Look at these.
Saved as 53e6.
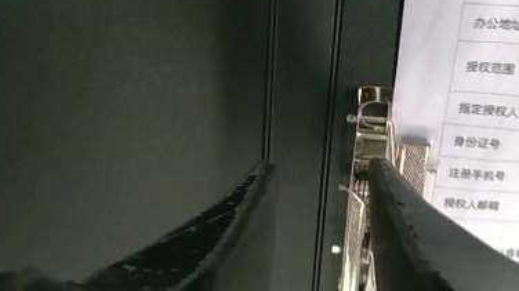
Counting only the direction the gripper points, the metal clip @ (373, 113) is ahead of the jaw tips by 28 millimetres.
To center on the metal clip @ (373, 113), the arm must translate right.
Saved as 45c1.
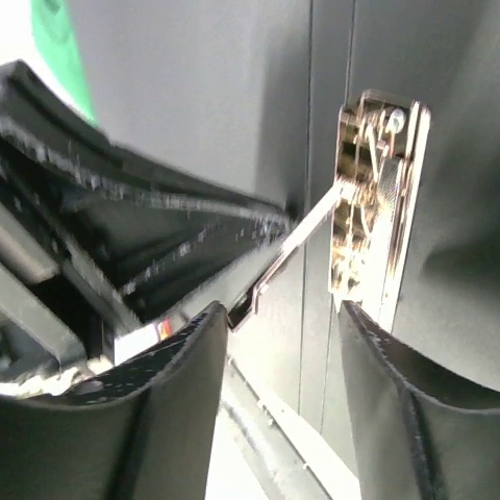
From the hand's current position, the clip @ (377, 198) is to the right.
